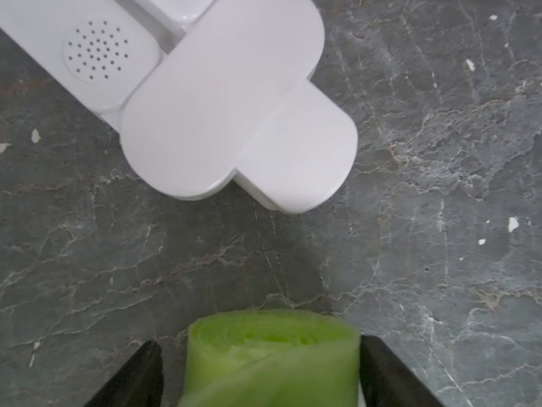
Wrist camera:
**Say the depth of the floor at (512, 219).**
Approx. 12.6 cm.

**Tell me if the spot at pixel (44, 228) is nearer to the camera than 27 cm. Reply YES or NO.**
YES.

**I'm wondering how far the spot at pixel (44, 228) is from the floor at (512, 219).**
Approx. 19.5 cm.

